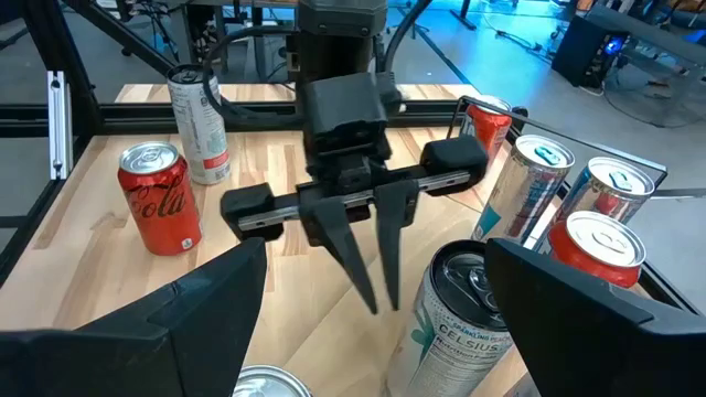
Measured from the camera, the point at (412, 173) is 254 mm away.
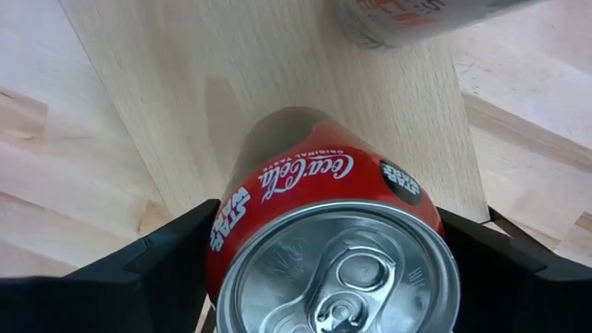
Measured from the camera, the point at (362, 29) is 135 mm away.
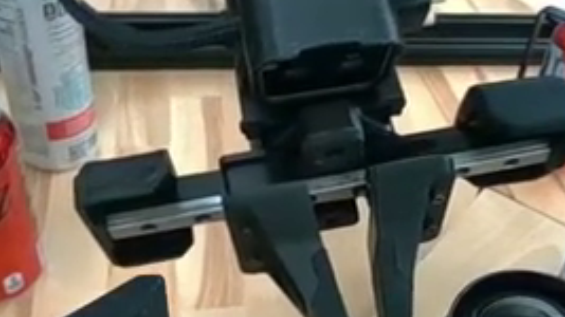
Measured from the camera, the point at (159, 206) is 254 mm away.
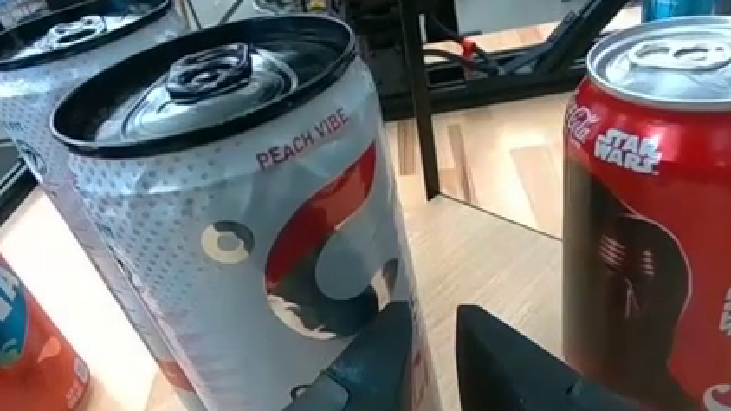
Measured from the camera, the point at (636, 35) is 159 mm away.
